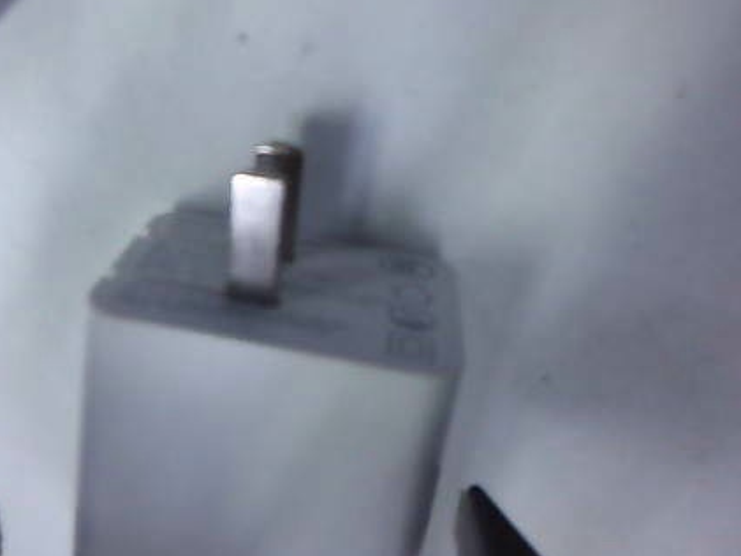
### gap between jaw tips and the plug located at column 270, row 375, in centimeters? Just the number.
2.0

